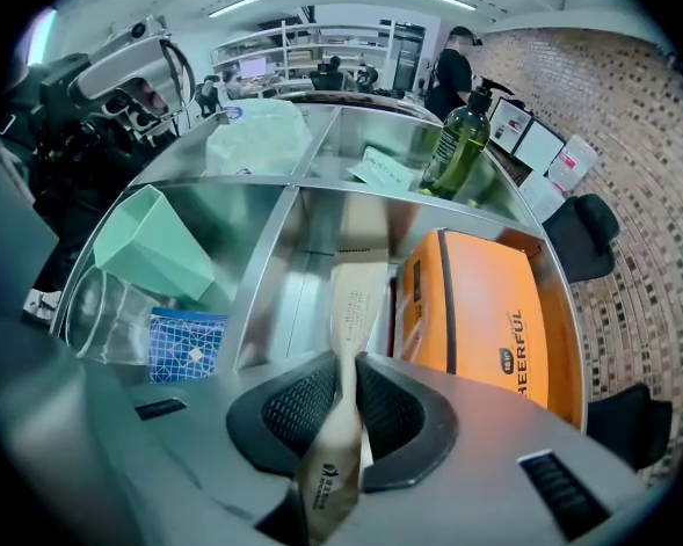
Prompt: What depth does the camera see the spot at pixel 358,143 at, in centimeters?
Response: 28.5 cm

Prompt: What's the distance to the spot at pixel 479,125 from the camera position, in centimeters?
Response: 15.8 cm

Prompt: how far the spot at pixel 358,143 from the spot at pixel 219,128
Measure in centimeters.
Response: 24.1 cm

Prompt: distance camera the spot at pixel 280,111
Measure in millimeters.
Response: 180 mm

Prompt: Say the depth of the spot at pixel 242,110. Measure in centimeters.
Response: 17.1 cm

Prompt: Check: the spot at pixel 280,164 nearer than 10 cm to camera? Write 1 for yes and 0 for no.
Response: 0

